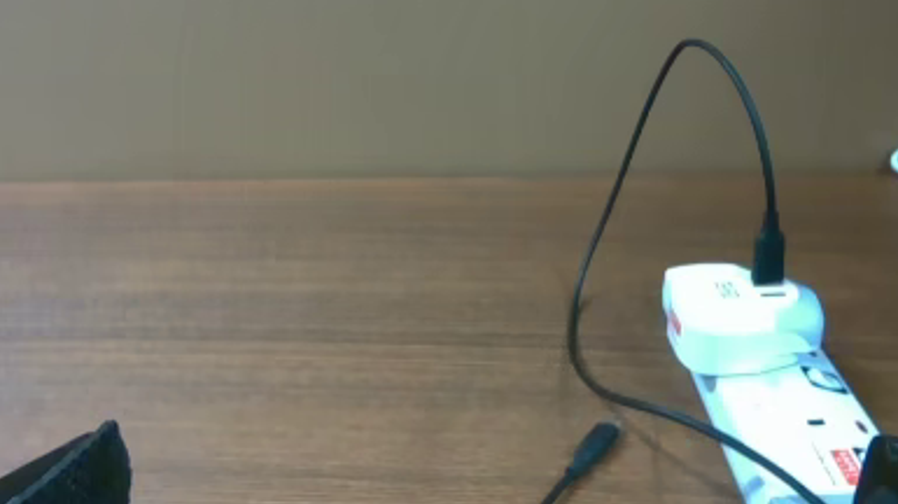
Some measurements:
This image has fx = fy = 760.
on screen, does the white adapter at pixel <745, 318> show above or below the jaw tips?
Above
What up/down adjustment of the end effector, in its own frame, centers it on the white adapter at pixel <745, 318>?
Down 122 mm
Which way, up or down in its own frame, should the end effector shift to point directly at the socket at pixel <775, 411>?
Down
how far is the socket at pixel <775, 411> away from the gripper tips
271 mm
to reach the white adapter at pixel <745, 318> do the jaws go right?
Yes
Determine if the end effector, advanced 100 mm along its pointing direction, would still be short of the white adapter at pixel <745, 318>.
Yes
